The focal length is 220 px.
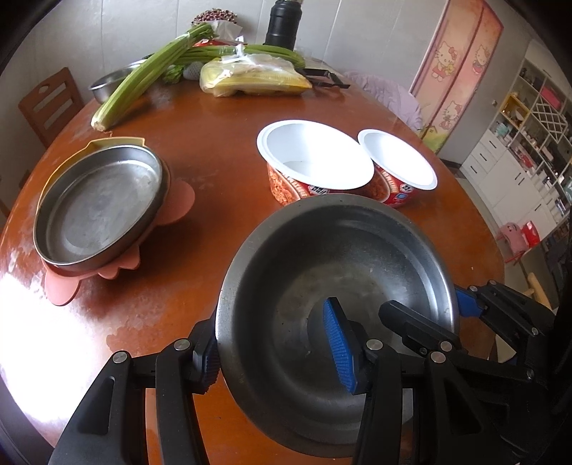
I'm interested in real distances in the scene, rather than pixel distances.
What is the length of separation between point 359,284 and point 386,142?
0.682ft

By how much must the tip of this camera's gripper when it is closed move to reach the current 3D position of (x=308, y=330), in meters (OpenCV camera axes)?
(0.017, 0.019, 0.000)

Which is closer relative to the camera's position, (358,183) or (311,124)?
(358,183)

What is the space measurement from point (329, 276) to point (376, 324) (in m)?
0.050

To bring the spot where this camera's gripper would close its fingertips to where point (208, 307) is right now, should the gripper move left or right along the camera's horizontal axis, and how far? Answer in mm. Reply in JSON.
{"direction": "left", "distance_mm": 53}

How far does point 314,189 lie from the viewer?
165 mm

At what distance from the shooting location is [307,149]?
0.229 meters

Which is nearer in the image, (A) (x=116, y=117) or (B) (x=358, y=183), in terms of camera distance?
(B) (x=358, y=183)

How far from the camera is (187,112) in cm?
29.2

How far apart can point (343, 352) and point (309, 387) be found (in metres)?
0.051

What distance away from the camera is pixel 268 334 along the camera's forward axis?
0.399 feet

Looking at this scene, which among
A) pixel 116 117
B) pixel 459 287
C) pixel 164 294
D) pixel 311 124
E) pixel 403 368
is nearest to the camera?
pixel 403 368

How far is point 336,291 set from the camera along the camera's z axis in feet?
0.472

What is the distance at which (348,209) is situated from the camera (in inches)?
5.03

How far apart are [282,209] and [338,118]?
0.342 metres

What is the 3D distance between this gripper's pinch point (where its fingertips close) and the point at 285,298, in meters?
0.004

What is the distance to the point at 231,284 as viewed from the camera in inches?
3.77

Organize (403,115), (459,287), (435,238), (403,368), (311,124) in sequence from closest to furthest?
(403,368)
(459,287)
(311,124)
(435,238)
(403,115)

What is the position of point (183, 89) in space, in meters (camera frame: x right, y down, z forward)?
(-0.211, -0.330, 0.351)

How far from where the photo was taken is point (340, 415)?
9.4 centimetres

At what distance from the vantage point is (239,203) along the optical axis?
0.203 metres

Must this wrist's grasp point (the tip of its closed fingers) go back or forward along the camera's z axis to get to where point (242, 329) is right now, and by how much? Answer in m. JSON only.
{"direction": "back", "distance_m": 0.039}

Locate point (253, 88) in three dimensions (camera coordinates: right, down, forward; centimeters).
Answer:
(-5.3, -28.8, 33.0)

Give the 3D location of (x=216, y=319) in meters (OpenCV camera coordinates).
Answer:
(-0.028, 0.033, 0.089)

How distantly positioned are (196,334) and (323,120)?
37.7 centimetres

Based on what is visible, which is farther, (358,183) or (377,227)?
(358,183)

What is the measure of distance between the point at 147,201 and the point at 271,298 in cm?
12.9
